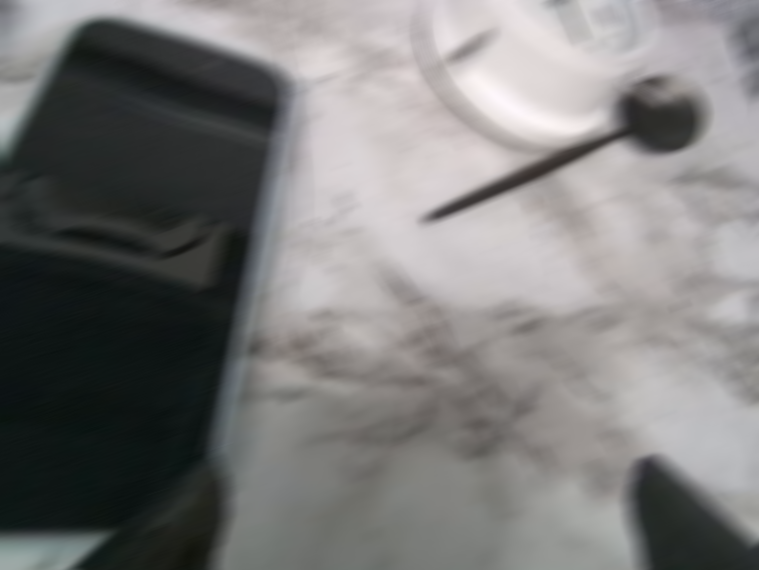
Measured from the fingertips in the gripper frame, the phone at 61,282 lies 0.10 metres left, 0.03 metres up and 0.04 metres forward.
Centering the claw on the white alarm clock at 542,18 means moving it 0.05 metres right and 0.08 metres up.
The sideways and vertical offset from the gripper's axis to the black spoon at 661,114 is 0.15 metres right and 0.03 metres up.
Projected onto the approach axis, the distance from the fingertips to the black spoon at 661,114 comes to 0.21 metres.
